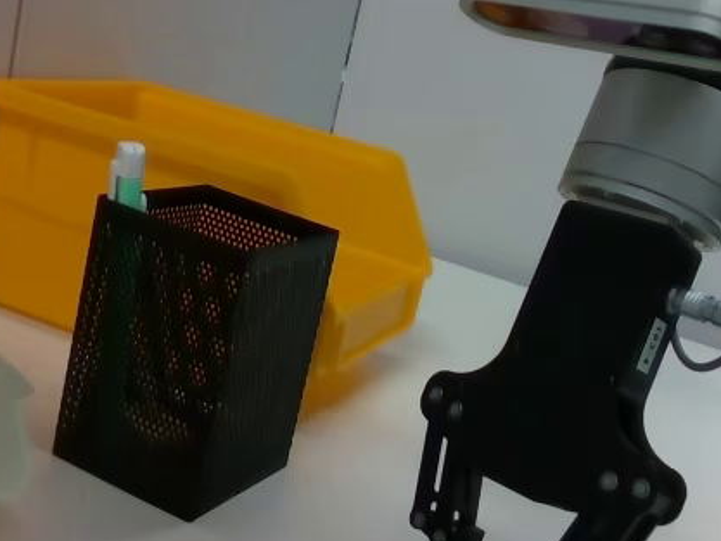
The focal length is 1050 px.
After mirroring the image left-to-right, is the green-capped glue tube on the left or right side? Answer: Right
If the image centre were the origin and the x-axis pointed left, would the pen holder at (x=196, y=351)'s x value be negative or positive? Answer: Positive
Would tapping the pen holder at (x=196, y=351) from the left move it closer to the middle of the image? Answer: Yes
